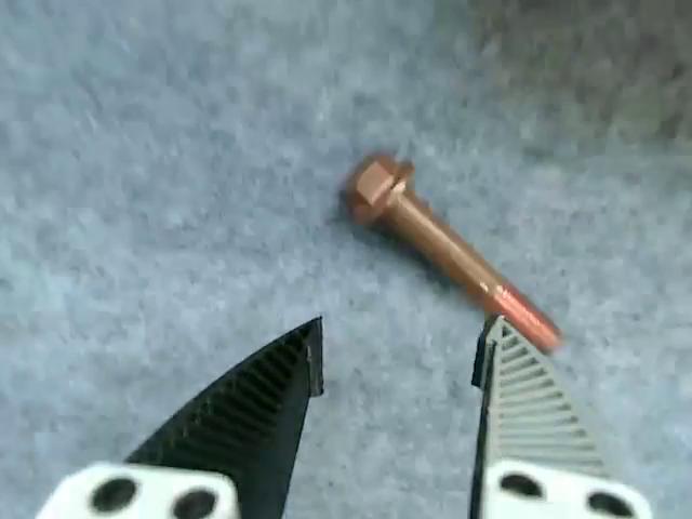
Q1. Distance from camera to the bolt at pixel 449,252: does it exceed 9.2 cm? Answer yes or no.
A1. Yes.

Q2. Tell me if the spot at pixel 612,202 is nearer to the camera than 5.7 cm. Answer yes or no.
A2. No.

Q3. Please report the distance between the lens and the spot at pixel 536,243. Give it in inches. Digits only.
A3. 4.9

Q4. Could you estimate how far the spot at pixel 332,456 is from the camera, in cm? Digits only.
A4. 14.8

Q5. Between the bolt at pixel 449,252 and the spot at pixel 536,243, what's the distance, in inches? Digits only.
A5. 0.9

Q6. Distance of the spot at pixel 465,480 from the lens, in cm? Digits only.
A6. 15.4

